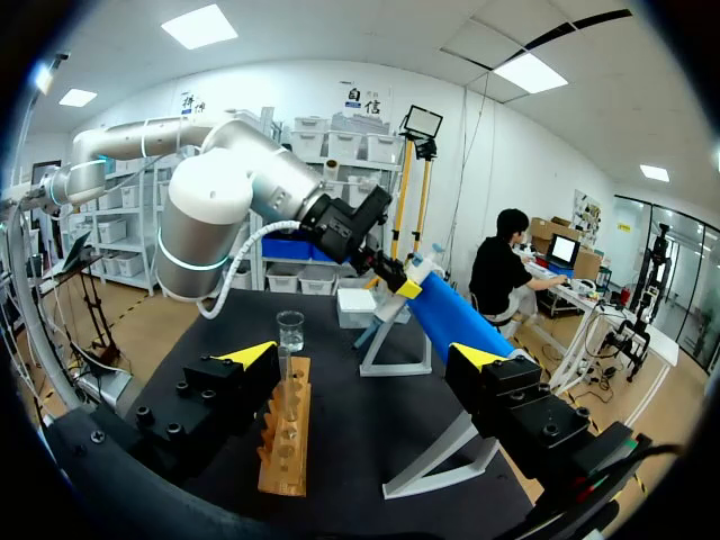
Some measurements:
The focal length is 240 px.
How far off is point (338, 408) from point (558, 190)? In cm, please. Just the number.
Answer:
406.6
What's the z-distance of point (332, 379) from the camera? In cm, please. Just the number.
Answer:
45.6
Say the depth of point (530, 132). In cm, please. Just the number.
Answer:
234.5
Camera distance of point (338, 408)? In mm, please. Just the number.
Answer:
381
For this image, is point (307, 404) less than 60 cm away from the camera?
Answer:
Yes.
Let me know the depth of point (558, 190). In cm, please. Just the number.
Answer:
265.3
